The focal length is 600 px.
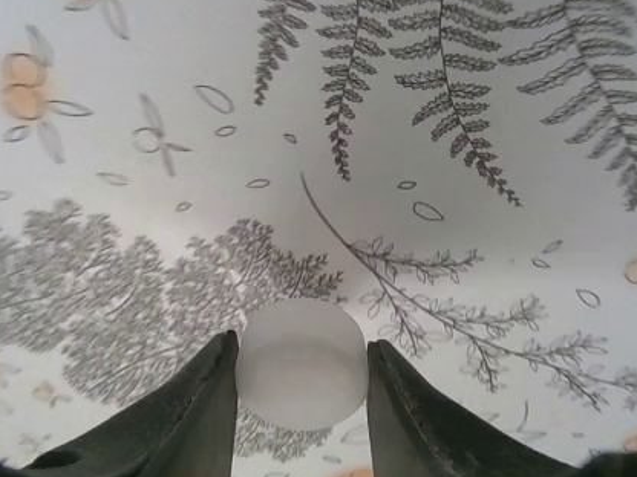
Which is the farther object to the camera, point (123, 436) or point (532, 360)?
point (532, 360)

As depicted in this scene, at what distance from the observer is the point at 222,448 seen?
11.6 centimetres

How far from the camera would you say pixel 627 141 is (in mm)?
143

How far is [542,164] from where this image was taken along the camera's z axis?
0.147 meters

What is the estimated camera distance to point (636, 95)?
0.138 meters

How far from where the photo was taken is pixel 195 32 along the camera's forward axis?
139mm

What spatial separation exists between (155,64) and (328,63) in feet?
0.133

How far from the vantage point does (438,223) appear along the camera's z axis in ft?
0.513

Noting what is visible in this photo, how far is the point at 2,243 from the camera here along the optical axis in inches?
6.64

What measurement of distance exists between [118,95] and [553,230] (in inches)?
4.46

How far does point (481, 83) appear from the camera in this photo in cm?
13.9

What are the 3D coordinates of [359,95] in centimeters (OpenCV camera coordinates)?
(0.9, -3.3, 14.2)

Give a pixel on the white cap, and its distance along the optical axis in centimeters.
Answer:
(303, 361), 13.2 centimeters

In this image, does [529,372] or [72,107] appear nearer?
[72,107]

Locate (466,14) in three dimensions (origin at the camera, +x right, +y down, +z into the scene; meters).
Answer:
(0.032, -0.048, 0.133)

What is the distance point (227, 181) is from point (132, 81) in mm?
33

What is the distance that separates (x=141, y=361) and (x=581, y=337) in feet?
0.429

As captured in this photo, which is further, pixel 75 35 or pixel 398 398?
pixel 75 35
